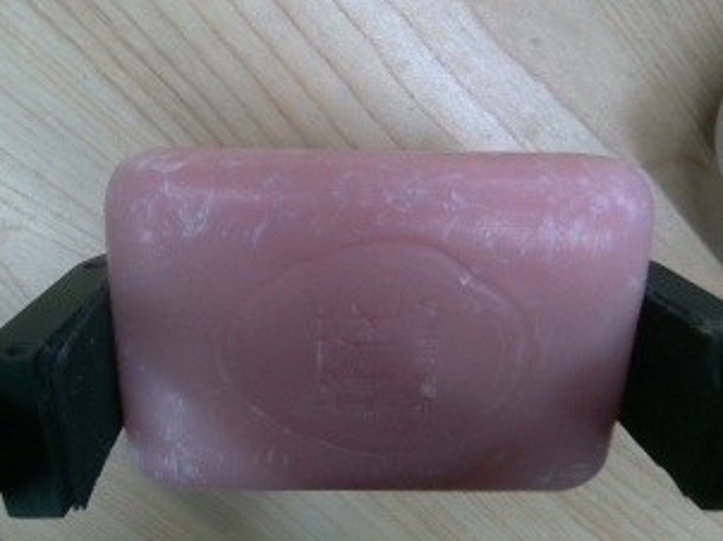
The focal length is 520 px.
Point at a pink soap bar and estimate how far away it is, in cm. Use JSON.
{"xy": [377, 302], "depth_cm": 6.6}
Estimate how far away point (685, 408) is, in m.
0.071
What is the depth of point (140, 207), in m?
0.064
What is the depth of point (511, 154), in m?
0.069
